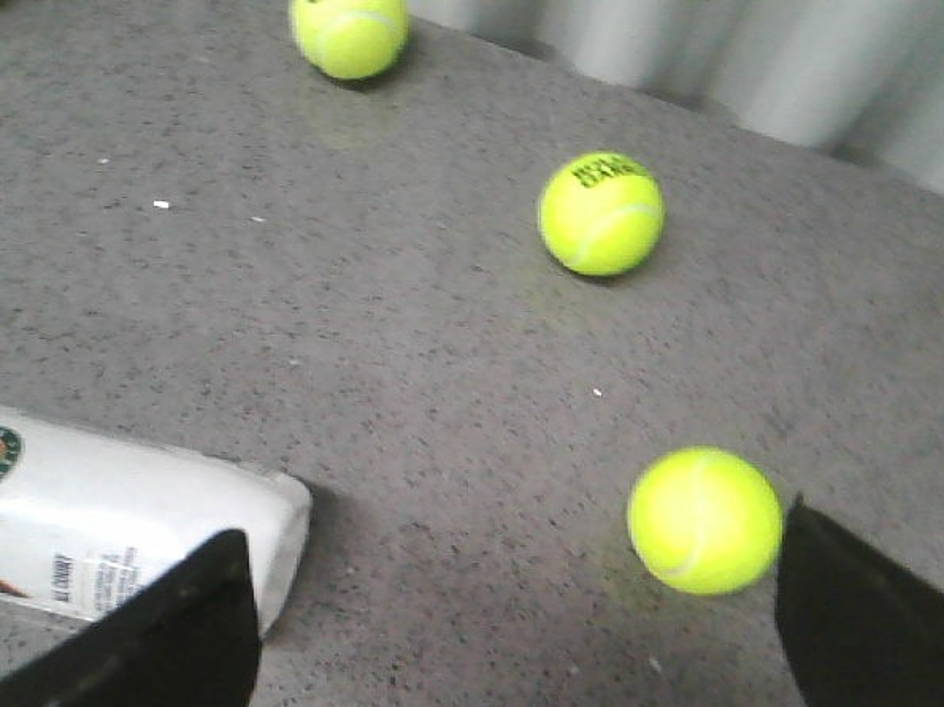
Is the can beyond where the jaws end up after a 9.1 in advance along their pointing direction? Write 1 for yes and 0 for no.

0

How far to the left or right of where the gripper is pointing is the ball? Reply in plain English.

To be in line with the ball, the fingertips should slide 3.2 in to the right.

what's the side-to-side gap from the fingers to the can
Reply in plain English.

The left-right offset of the can with respect to the end effector is 5.3 in to the left.

